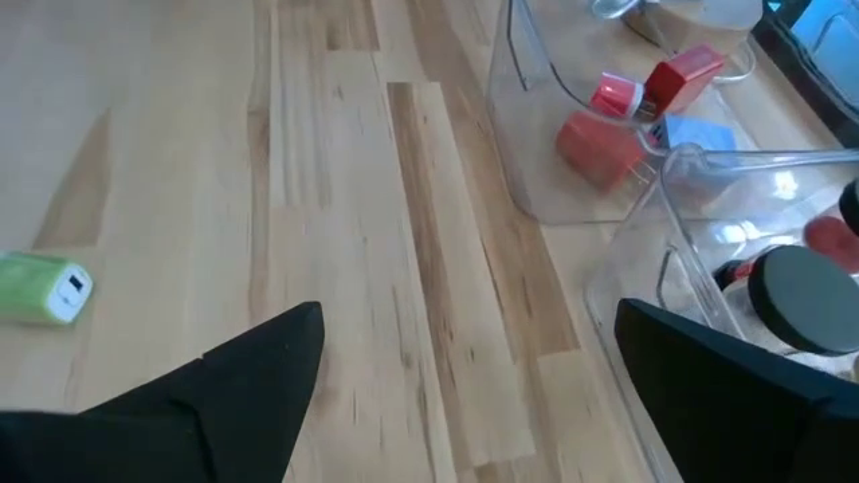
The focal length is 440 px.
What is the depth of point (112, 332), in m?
0.223
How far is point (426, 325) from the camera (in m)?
0.250
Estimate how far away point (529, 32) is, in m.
0.256
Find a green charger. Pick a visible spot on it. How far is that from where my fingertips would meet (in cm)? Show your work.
Where the fingertips would meet: at (480, 315), depth ~ 10.9 cm
Green charger: at (46, 283), depth ~ 20.3 cm
Forward = object depth - fingertip depth = 20.3 - 10.9 = 9.4 cm
Right of the fingertips ~ -19.6 cm
Down from the fingertips ~ 0.2 cm
Distance = sqrt(forward**2 + right**2 + down**2) = sqrt(9.4**2 + (-19.6)**2 + 0.2**2) = 21.7 cm
